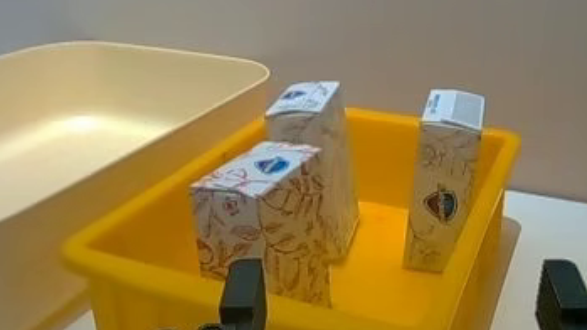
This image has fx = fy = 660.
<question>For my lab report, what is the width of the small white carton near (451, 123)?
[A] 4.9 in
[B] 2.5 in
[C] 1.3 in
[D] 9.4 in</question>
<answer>C</answer>
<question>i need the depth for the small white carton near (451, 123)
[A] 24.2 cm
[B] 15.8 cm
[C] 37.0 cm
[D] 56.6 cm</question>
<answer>C</answer>
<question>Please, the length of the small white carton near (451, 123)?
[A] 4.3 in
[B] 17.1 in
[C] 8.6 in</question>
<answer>A</answer>
